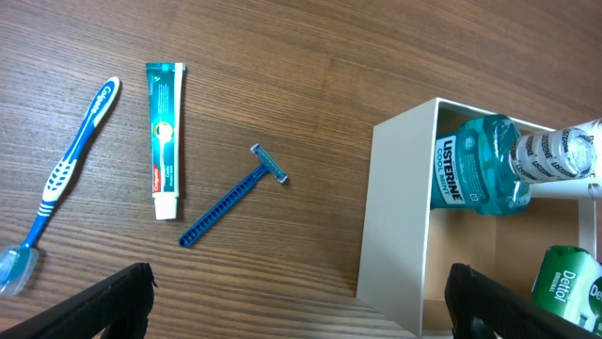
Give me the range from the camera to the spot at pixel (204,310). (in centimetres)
about 27.2 centimetres
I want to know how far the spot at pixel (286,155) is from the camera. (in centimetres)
about 31.0 centimetres
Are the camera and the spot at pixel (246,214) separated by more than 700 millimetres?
no
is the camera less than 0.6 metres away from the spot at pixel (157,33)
yes
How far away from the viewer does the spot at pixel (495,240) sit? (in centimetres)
about 37.1 centimetres
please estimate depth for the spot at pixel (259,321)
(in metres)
about 0.284 metres
